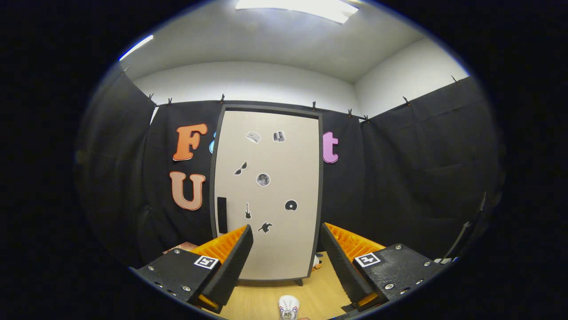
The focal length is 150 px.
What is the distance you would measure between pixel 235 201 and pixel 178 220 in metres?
0.86

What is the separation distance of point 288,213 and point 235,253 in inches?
14.05

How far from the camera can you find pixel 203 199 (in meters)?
0.87

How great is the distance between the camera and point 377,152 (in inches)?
37.93

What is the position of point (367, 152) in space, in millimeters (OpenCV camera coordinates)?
(652, -128, 1064)

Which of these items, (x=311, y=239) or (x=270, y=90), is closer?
(x=311, y=239)

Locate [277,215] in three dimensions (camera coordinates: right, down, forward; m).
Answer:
(-0.033, 0.177, 0.425)

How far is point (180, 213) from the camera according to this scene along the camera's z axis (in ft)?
2.65

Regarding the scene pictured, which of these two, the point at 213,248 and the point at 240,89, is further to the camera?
the point at 240,89

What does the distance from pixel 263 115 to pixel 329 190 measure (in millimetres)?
890

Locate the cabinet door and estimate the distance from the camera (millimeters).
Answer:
(268, 195), 427 millimeters

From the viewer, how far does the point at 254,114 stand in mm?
446

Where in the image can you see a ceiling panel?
[297,8]

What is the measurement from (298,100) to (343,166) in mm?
824

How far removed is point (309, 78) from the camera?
1382 mm

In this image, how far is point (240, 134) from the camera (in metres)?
0.43

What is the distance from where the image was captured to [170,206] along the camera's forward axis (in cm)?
79.2

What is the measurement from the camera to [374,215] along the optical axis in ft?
2.92

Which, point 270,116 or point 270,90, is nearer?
point 270,116
